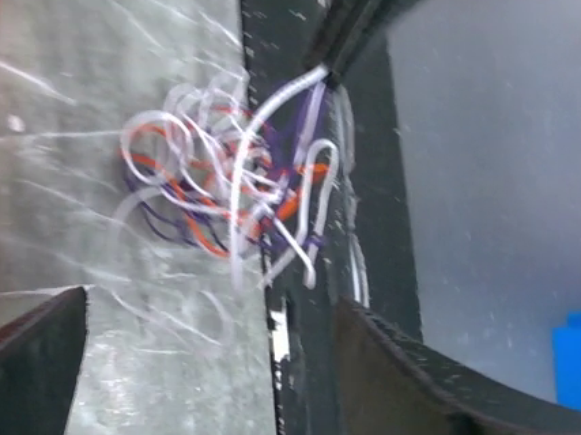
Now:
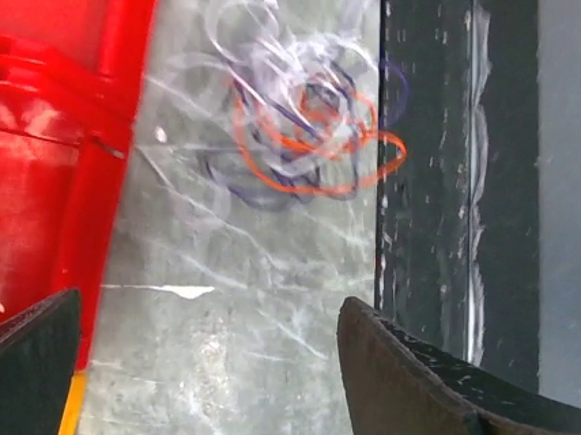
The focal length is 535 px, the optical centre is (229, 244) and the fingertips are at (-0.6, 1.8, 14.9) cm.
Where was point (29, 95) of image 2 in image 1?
out of view
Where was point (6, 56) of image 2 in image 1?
out of view
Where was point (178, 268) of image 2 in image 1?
[51, 268]
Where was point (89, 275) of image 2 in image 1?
out of view
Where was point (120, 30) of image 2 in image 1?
out of view
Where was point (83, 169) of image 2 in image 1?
out of view
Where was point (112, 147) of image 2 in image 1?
out of view
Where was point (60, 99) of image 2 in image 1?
out of view
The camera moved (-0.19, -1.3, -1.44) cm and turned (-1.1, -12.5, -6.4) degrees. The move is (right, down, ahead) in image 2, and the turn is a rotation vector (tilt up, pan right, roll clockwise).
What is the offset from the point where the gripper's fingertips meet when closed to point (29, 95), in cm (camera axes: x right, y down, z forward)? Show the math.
In image 1: out of view, so can't triangulate
Estimated depth ≈ 20.8 cm
Right of the camera = (x - centre x) · depth / focal length = (29 - 229) · 20.8 / 535 = -7.8 cm
Down from the camera = (y - centre y) · depth / focal length = (95 - 244) · 20.8 / 535 = -5.8 cm
Offset = (right, down, depth) - fingertips = (-7.8, -5.8, 20.8) - (-0.6, 1.8, 14.9) = (-7.2, -7.6, 5.9) cm
Between the fingers? no
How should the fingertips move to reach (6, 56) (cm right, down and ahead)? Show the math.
In image 1: out of view, so can't triangulate
Estimated depth ≈ 20.2 cm
Right of the camera = (x - centre x) · depth / focal length = (6 - 229) · 20.2 / 535 = -8.4 cm
Down from the camera = (y - centre y) · depth / focal length = (56 - 244) · 20.2 / 535 = -7.1 cm
Offset = (right, down, depth) - fingertips = (-8.4, -7.1, 20.2) - (-0.6, 1.8, 14.9) = (-7.8, -8.9, 5.3) cm
Between the fingers? no
